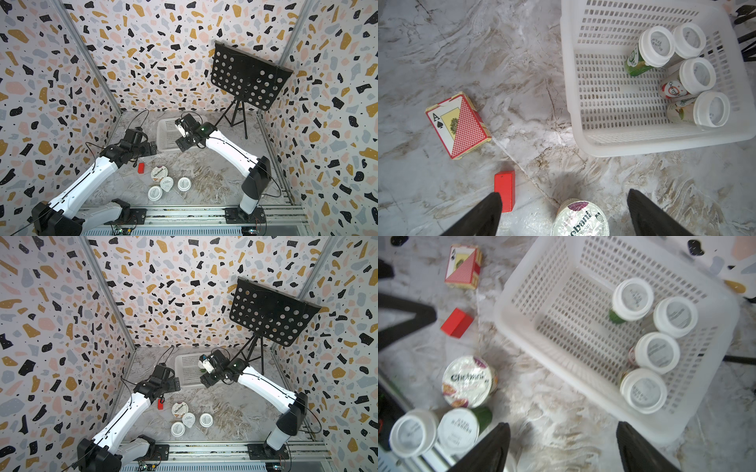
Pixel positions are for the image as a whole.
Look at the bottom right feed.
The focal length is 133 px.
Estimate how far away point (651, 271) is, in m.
0.253
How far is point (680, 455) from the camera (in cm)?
28.9
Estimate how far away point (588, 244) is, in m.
0.282
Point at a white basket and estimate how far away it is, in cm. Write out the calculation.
Position in the image: (520, 331)
Opposite edges: (528, 250), (713, 378)
Span in the image = √((713 - 528)² + (378 - 250)²) = 225 px
True span ≈ 34.7 cm
Distance from the camera = focal length · true span / span in the image = 133 · 34.7 / 225 = 20.5 cm
